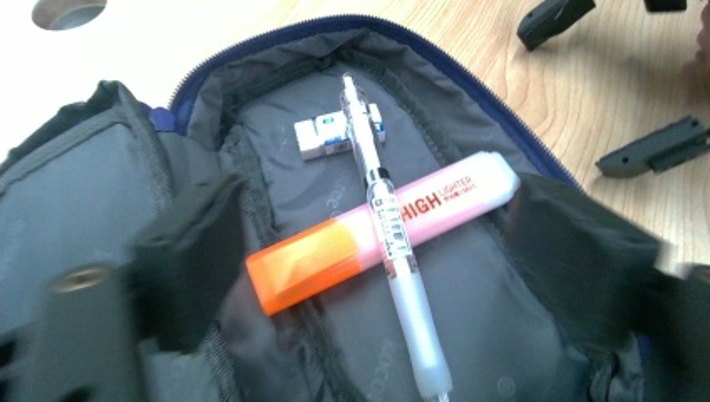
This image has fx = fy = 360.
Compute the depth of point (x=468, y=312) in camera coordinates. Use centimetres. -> 14.9cm
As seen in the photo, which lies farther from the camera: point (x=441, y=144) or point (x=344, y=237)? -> point (x=441, y=144)
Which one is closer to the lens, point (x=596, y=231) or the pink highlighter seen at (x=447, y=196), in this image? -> point (x=596, y=231)
